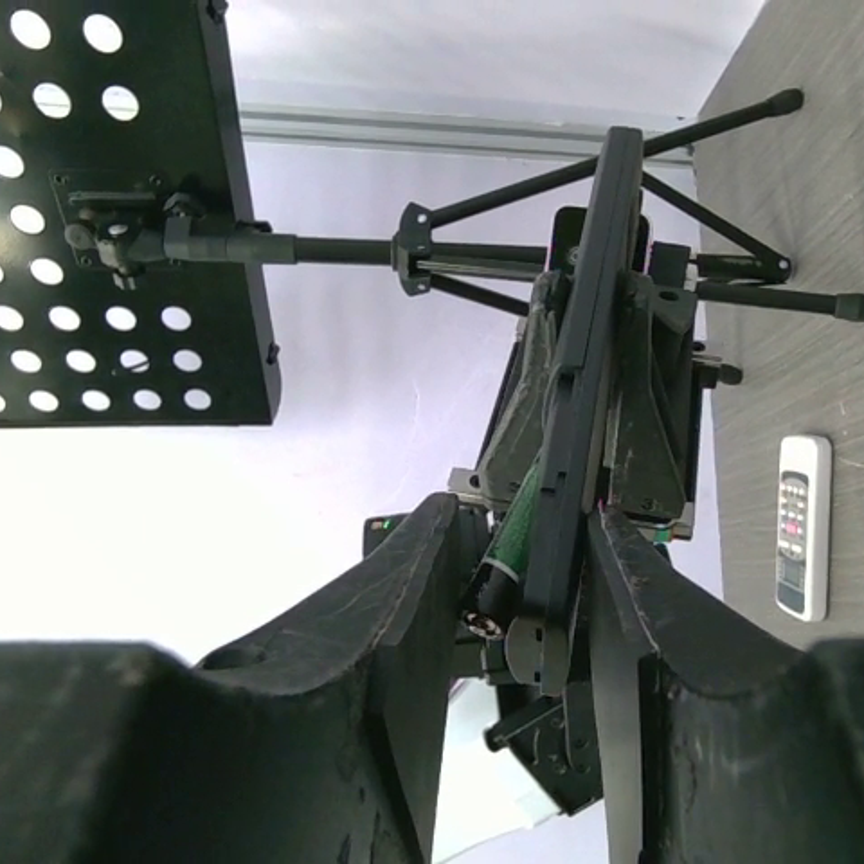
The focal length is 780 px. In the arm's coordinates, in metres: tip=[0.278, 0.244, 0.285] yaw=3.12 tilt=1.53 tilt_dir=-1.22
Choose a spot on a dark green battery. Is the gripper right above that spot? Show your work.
Dark green battery: pixel (504, 540)
Going straight down, the gripper lands at: (523, 522)
Offset right in the picture: about 0.005 m (as if seen from straight overhead; perspective puts the point's pixel left of the landing spot)
Offset up in the picture: about -0.005 m
Picture right, in the arm's axes = (cos(yaw), sin(yaw)) = (cos(3.12), sin(3.12)) = (-1.000, 0.022)
Picture up, in the arm's axes = (-sin(yaw), cos(yaw)) = (-0.022, -1.000)
Move = offset right * picture right + offset up * picture up = 0.005 * (-1.000, 0.022) + (-0.005) * (-0.022, -1.000) = (-0.005, 0.005) m
Target = tip + move = (0.278, 0.244) + (-0.005, 0.005) = (0.273, 0.249) m
Distance to move = sqrt((-0.005)^2 + 0.005^2) = 0.007 m
Lined up (within 0.02 m)? 0.007 < 0.02, so yes
